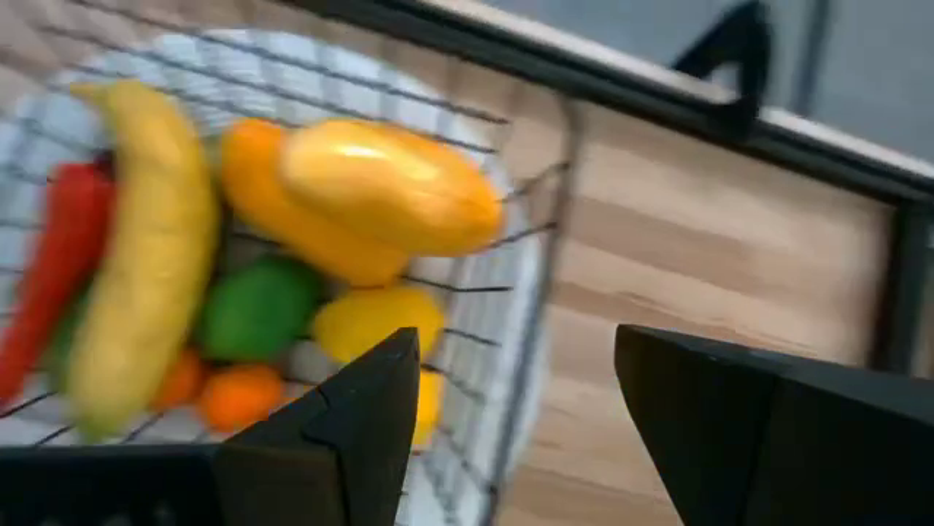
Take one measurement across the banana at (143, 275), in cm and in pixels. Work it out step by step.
Real size ≈ 16.0 cm
Edges: (142, 410), (145, 86)
Size in the image = sqrt((145 - 142)^2 + (410 - 86)^2) = 324 px
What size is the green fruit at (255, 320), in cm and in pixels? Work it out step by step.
Real size ≈ 5.8 cm
Edges: (243, 359), (278, 254)
Size in the image = sqrt((278 - 243)^2 + (359 - 254)^2) = 111 px
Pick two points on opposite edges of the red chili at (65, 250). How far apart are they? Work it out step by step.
Real size ≈ 11.1 cm
Edges: (26, 378), (92, 166)
Size in the image = sqrt((92 - 26)^2 + (378 - 166)^2) = 222 px
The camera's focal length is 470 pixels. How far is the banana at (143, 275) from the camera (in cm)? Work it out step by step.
Depth = focal length * real size / size in the image = 470 * 16.0 / 324 = 23.2 cm
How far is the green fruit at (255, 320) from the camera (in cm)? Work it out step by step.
Depth = focal length * real size / size in the image = 470 * 5.8 / 111 = 24.6 cm
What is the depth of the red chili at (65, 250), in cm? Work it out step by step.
Depth = focal length * real size / size in the image = 470 * 11.1 / 222 = 23.5 cm
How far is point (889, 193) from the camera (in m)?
0.346
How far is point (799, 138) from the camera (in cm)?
33.2
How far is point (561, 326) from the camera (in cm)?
31.1
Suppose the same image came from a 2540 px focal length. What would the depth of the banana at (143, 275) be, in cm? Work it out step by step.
Depth = focal length * real size / size in the image = 2540 * 16.0 / 324 = 125.4 cm
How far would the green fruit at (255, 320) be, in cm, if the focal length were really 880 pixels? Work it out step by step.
Depth = focal length * real size / size in the image = 880 * 5.8 / 111 = 46.0 cm
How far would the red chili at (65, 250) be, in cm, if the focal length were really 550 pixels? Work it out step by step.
Depth = focal length * real size / size in the image = 550 * 11.1 / 222 = 27.5 cm
